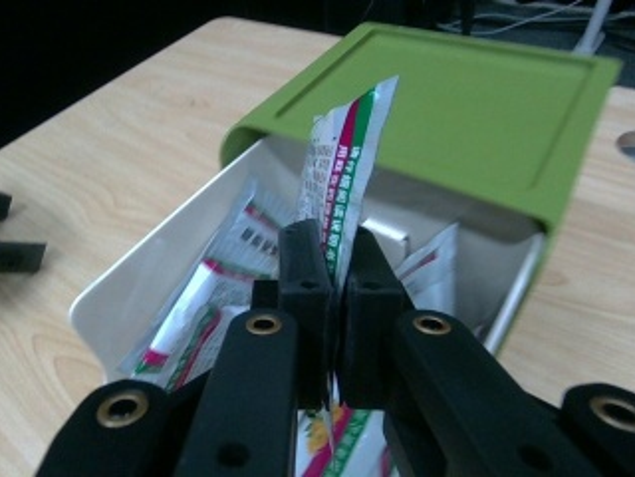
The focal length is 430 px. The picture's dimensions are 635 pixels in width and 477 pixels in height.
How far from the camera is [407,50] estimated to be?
0.816 feet

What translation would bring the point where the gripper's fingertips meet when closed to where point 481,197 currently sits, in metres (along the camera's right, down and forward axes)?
(0.059, -0.021, 0.046)

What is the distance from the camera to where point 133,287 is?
18.0 centimetres

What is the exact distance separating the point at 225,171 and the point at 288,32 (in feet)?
1.46

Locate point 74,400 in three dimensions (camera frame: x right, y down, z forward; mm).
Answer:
(-147, 98, 248)

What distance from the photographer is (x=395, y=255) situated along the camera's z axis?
8.59 inches

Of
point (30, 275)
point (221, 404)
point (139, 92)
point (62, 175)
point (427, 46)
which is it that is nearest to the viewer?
point (221, 404)

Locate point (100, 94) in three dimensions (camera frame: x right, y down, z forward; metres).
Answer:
(-0.265, -0.176, 0.503)

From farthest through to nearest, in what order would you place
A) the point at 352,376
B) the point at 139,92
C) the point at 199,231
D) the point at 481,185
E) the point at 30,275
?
the point at 139,92
the point at 30,275
the point at 199,231
the point at 481,185
the point at 352,376

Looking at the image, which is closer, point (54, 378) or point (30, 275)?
point (54, 378)

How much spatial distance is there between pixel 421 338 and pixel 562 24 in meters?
2.15

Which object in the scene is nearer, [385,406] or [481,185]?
[385,406]

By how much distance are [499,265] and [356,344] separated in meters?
0.12

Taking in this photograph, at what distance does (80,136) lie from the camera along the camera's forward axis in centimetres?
44.4

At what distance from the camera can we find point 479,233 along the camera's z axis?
18.5cm

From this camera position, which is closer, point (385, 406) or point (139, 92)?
point (385, 406)

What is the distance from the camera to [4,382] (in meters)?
0.26

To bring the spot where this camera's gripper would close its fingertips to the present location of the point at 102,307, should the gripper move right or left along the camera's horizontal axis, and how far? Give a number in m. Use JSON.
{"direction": "left", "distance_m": 0.087}

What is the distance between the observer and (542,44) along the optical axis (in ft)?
5.58

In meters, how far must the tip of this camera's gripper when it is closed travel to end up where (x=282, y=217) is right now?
0.13

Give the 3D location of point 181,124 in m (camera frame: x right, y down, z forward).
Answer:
(-0.143, -0.120, 0.443)

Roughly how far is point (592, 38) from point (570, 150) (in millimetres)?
1764

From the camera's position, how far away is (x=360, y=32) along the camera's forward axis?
10.30 inches

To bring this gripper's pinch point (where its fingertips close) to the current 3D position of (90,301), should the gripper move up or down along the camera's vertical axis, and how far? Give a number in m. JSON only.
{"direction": "down", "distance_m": 0.019}

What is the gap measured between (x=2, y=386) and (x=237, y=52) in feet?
1.48

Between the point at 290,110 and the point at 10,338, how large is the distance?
24.8cm

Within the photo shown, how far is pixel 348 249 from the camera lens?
8.9 cm
